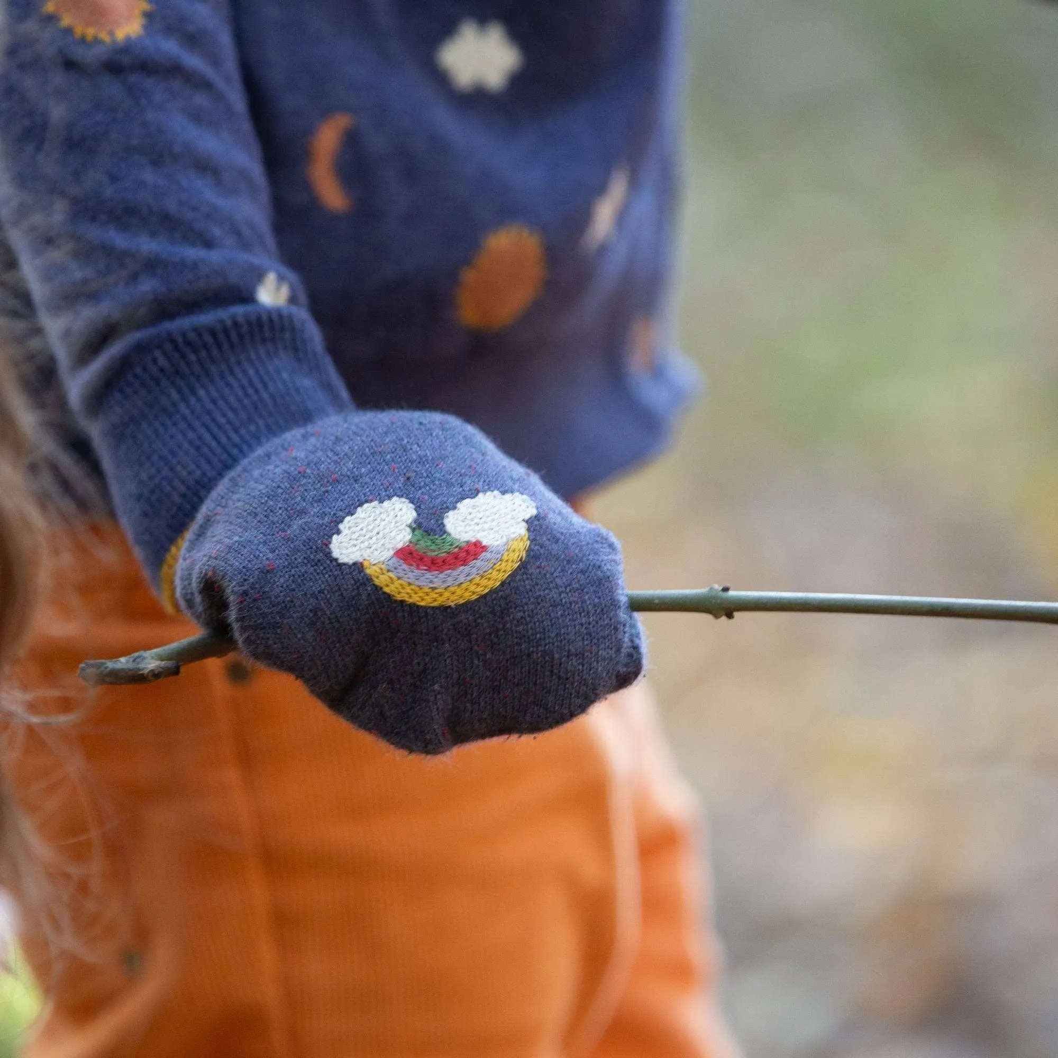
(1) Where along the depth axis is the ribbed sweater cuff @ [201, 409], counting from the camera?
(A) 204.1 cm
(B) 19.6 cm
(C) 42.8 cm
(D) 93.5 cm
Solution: C
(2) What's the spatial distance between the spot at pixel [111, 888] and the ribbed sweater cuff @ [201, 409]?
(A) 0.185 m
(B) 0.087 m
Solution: A
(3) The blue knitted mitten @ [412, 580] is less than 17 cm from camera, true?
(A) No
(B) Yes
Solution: A
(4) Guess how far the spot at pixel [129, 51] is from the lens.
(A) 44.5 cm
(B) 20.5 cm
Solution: A
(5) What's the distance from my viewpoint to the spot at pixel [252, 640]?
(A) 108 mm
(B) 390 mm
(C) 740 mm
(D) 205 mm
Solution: B
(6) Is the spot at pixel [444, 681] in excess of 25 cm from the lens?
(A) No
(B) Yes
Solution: B
